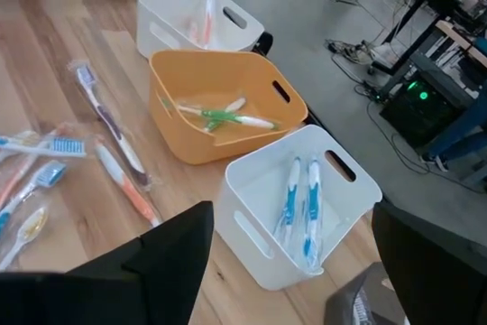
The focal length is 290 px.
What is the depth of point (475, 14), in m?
2.654
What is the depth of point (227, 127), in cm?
43.9
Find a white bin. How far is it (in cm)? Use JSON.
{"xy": [269, 171], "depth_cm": 42.0}
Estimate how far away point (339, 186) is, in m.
0.431
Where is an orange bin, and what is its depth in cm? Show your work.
Position in the image: (200, 79)
Edge pixels: (149, 107), (306, 107)
Apparent size = 306 - 149 = 157 px
Physical size ≈ 21.9 cm
Distance from the camera = focal length * physical size / apparent size = 290 * 21.9 / 157 = 40.5 cm
